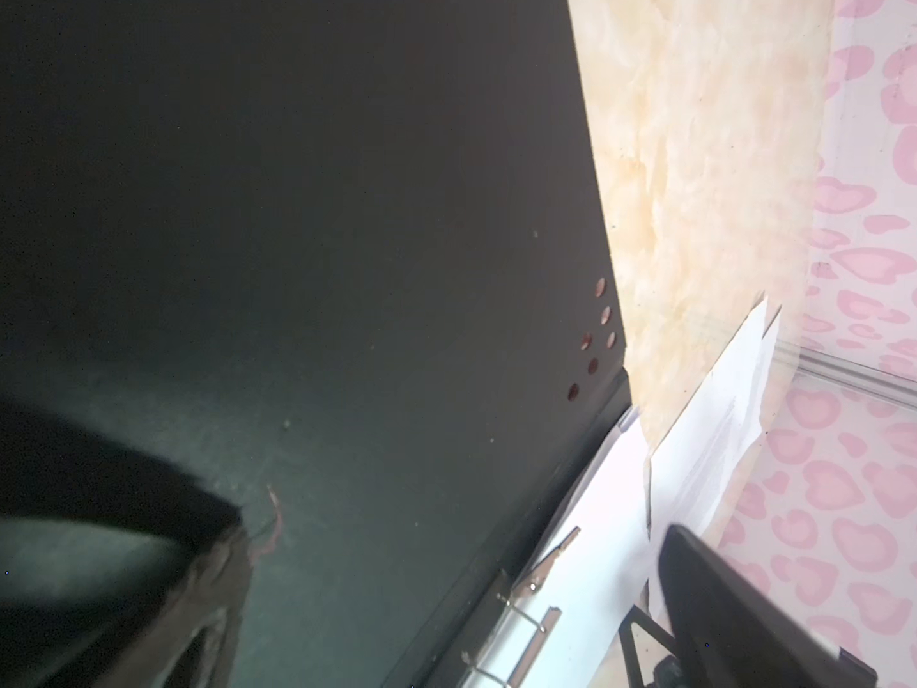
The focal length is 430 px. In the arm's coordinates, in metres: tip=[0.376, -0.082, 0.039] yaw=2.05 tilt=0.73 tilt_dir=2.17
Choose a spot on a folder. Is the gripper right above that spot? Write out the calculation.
Folder: at (250, 187)
Where the gripper would land: (376, 478)
Offset right in the image ~ -0.020 m
Offset up in the image ~ 0.071 m
Image right, in the arm's axes = (cos(yaw), sin(yaw)) = (cos(2.05), sin(2.05)) = (-0.461, 0.887)
Image up, in the arm's axes = (-sin(yaw), cos(yaw)) = (-0.887, -0.461)
Move = offset right * image right + offset up * image up = -0.020 * (-0.461, 0.887) + 0.071 * (-0.887, -0.461) = (-0.054, -0.050) m
New position = tip + move = (0.376, -0.082) + (-0.054, -0.050) = (0.322, -0.132) m
Distance to move = sqrt((-0.054)**2 + (-0.050)**2) = 0.074 m
Lined up (within 0.02 m)? 0.074 >= 0.02, so no
